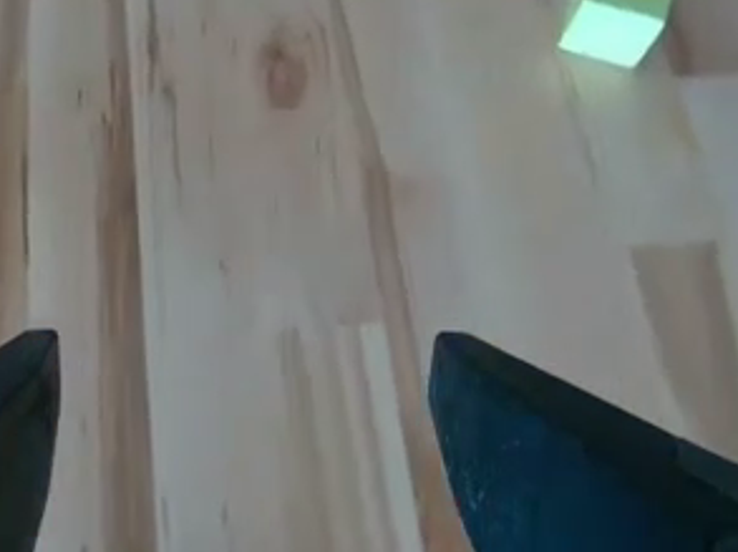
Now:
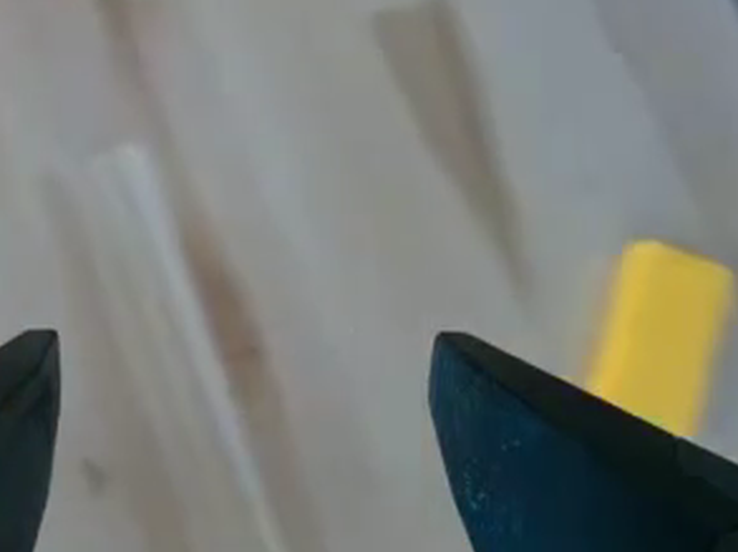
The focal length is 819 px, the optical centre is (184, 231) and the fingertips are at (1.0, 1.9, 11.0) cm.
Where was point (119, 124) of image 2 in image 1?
[363, 297]
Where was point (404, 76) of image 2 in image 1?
[658, 311]
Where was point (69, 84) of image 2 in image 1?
[322, 249]
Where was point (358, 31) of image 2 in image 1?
[615, 256]
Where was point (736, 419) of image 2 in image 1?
out of view
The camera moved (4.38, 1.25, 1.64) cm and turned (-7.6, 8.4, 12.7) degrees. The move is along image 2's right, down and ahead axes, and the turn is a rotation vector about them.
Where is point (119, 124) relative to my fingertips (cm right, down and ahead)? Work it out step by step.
Same point in image 1: (363, 297)
Lens distortion: small
Without the rotation = (363, 297) rotated by (7.6, -8.4, -12.7) degrees = (239, 162)
Parallax in x = 239 - 119 = 120 px
Pixels from centre = 239 - 184 = 55 px
Depth = (focal length * move right - pixels from centre * move ahead) / parallax = (819 * 4.38 - 55 * 1.64) / 120 = (3587.22 - 90.2) / 120 = 3497.02 / 120 = 29.1 cm
Right of the camera = (x - centre x) * depth / focal length = (119 - 184) * 29.1 / 819 = -2.3 cm
Down from the camera = (y - centre y) * depth / focal length = (124 - 231) * 29.1 / 819 = -3.8 cm
Offset = (right, down, depth) - fingertips = (-2.3, -3.8, 29.1) - (1.0, 1.9, 11.0) = (-3.3, -5.7, 18.1) cm
Between the fingers? no
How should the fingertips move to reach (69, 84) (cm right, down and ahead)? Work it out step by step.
Same point in image 1: (322, 249)
Lens distortion: small
Without the rotation = (322, 249) rotated by (7.6, -8.4, -12.7) degrees = (191, 124)
Parallax in x = 191 - 69 = 122 px
Pixels from centre = 191 - 184 = 7 px
Depth = (focal length * move right - pixels from centre * move ahead) / parallax = (819 * 4.38 - 7 * 1.64) / 122 = (3587.22 - 11.48) / 122 = 3575.74 / 122 = 29.3 cm
Right of the camera = (x - centre x) * depth / focal length = (69 - 184) * 29.3 / 819 = -4.1 cm
Down from the camera = (y - centre y) * depth / focal length = (84 - 231) * 29.3 / 819 = -5.3 cm
Offset = (right, down, depth) - fingertips = (-4.1, -5.3, 29.3) - (1.0, 1.9, 11.0) = (-5.1, -7.2, 18.3) cm
Between the fingers? no
